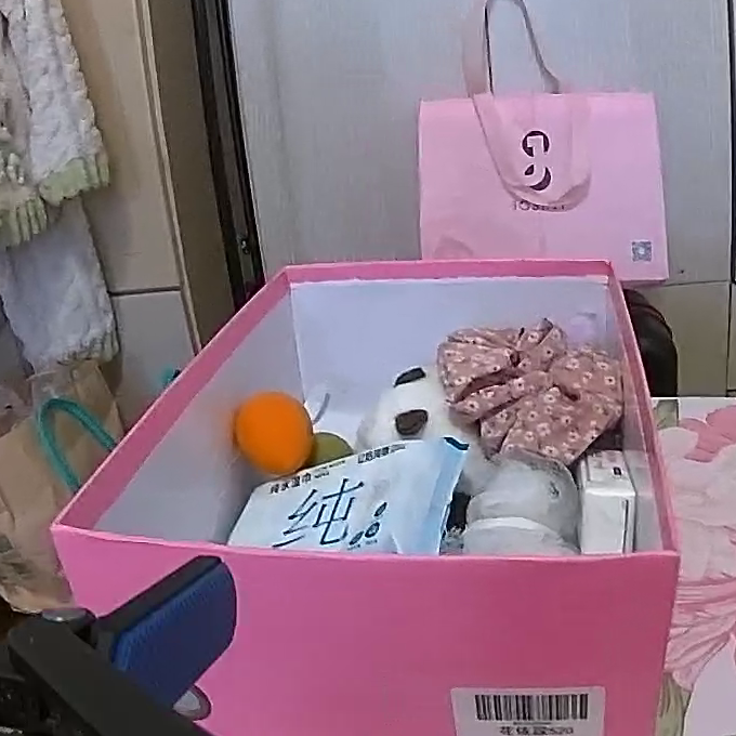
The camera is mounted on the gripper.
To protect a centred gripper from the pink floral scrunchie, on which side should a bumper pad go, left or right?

Right.

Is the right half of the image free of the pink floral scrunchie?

No.

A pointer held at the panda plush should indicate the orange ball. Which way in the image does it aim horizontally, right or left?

Left.

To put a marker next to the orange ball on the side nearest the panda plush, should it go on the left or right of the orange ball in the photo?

Right.

